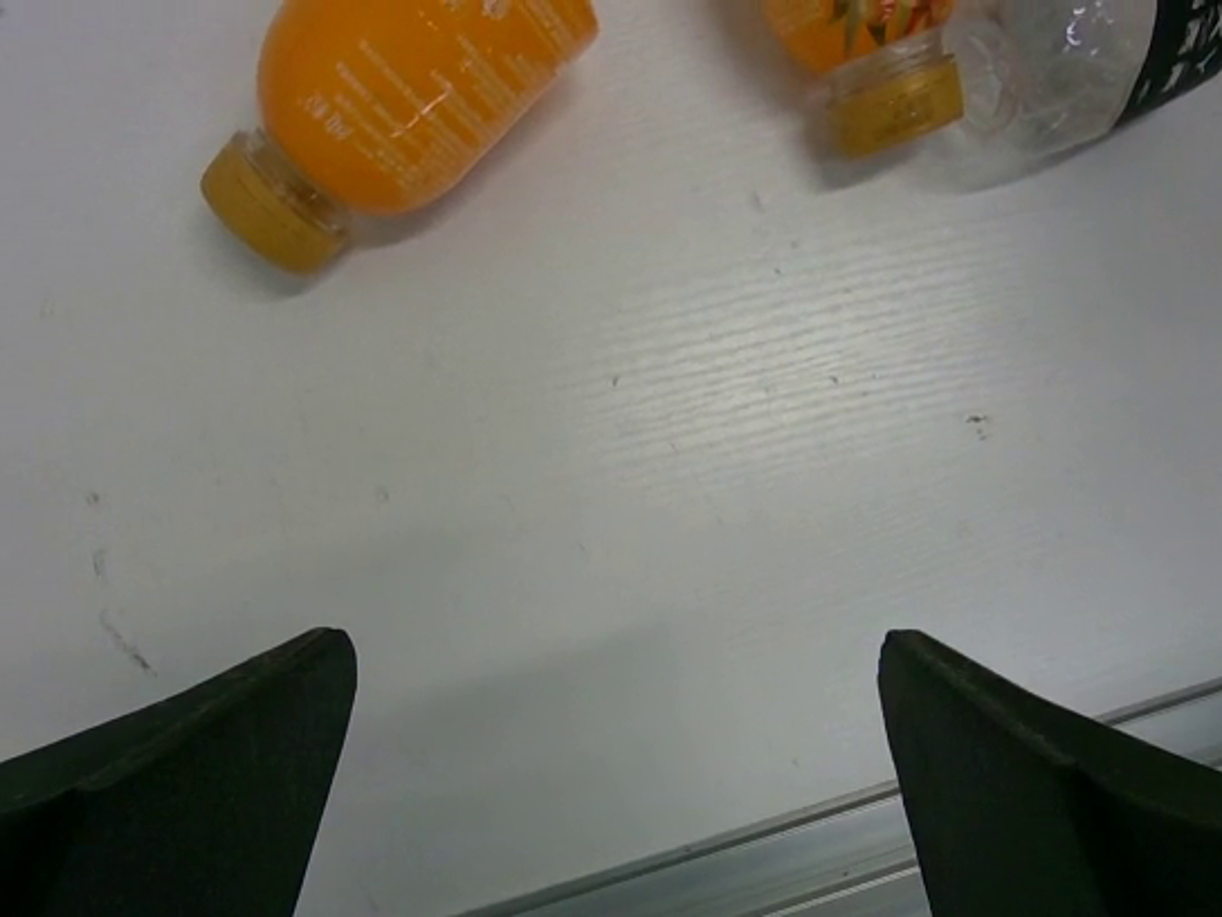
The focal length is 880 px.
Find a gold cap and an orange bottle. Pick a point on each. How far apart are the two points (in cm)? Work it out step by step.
Gold cap: pixel (908, 106), depth ≈ 26.0 cm
Orange bottle: pixel (385, 95), depth ≈ 22.4 cm
Offset in the image plane ≈ 14.6 cm
Depth offset = 26.0 − 22.4 = 3.6 cm
Straight-line distance = √(offset in the image plane² + depth offset²) = √(14.6² + 3.6²) = 15.0 cm
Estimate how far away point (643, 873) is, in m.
0.307
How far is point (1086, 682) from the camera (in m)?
0.317
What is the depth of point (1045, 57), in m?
0.256
